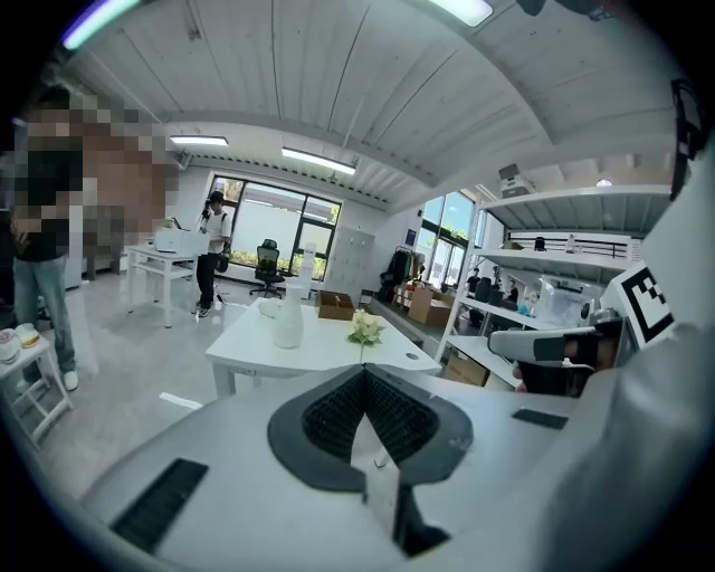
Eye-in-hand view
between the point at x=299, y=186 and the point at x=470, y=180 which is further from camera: the point at x=299, y=186
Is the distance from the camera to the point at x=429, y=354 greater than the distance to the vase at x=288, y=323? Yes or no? yes
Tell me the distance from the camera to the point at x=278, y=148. 2.46 m
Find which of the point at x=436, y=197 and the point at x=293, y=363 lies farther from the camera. the point at x=436, y=197
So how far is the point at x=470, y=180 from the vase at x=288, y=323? 2.77 m
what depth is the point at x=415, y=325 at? 2.65 m
